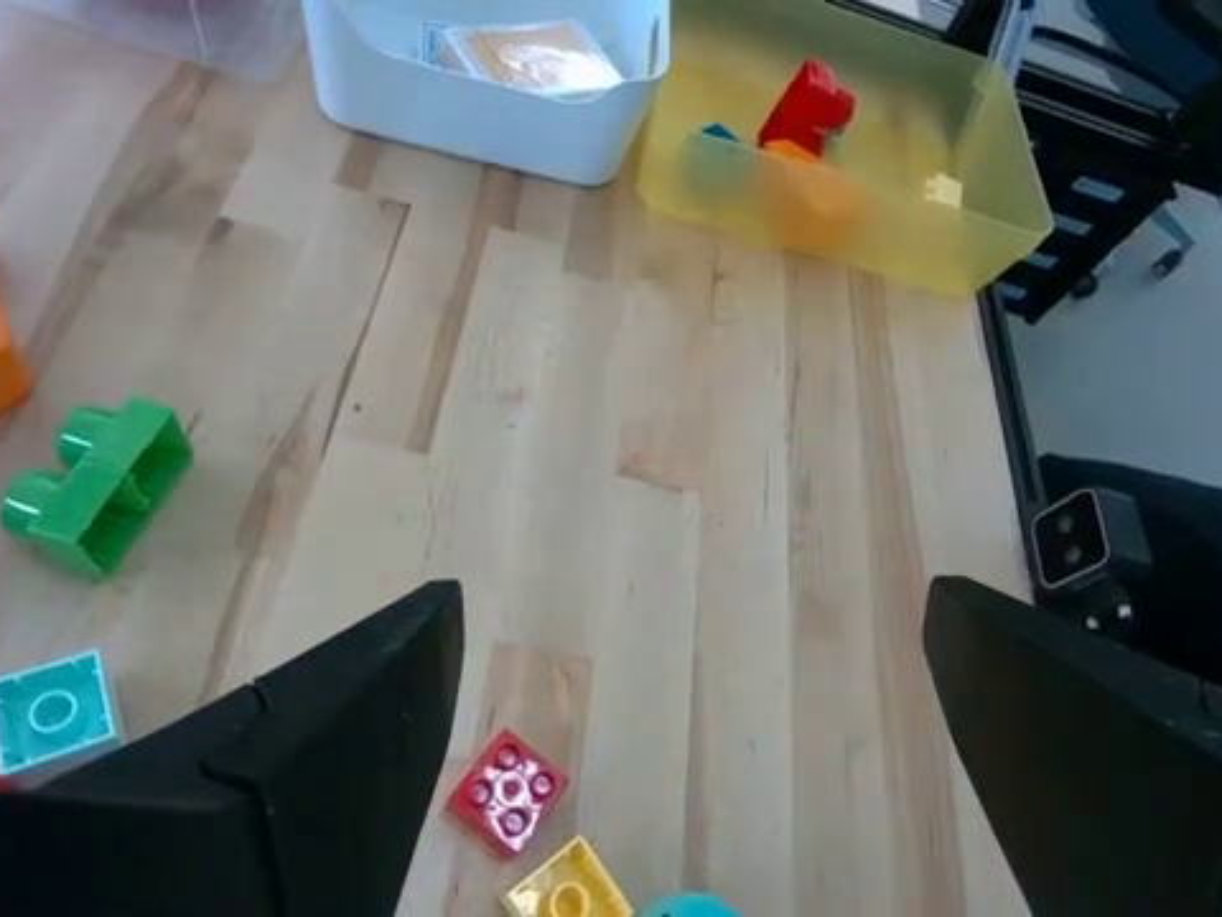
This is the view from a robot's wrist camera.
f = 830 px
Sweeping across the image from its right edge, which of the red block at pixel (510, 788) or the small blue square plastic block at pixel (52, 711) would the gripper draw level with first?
the red block
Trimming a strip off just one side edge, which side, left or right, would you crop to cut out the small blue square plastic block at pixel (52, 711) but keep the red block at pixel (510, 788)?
left
